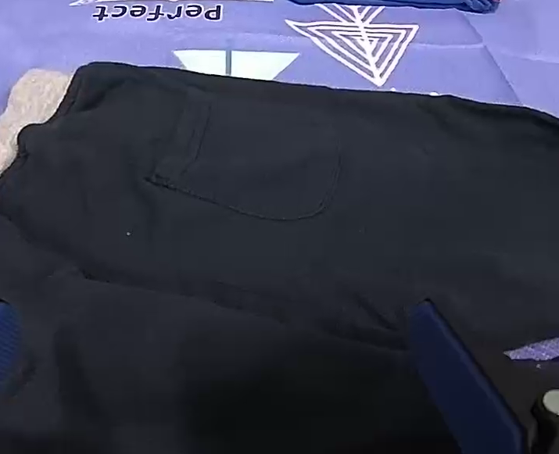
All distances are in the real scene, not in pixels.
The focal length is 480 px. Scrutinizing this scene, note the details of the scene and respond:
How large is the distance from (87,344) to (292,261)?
9.5cm

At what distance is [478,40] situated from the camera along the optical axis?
13.86 inches

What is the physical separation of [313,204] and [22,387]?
0.500 feet

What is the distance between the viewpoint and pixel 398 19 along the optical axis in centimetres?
36.2

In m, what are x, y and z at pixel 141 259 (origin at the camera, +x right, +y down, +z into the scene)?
(-0.058, 0.015, 0.200)

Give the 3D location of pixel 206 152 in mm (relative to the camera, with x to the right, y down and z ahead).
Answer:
(-37, -38, 243)

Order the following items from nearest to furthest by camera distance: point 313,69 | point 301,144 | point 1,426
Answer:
point 1,426
point 301,144
point 313,69

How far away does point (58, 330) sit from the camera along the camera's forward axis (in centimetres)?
14.9

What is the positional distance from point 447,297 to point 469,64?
8.46 inches

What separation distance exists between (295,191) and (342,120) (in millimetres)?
63

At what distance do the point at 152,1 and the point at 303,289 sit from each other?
277 mm

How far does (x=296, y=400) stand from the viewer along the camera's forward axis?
15.1cm

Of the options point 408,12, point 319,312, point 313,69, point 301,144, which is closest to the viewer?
point 319,312

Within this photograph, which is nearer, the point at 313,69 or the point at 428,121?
the point at 428,121

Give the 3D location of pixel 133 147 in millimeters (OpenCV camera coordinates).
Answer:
(-75, -40, 236)

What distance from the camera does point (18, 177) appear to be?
0.214 m

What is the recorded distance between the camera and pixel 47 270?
164 millimetres

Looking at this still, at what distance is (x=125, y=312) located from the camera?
0.513 ft

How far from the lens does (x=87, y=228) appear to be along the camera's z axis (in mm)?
204

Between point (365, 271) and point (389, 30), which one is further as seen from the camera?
point (389, 30)

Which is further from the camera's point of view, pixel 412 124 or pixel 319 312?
pixel 412 124

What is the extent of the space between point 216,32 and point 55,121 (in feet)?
0.500

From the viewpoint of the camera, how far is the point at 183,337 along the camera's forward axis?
0.156 m
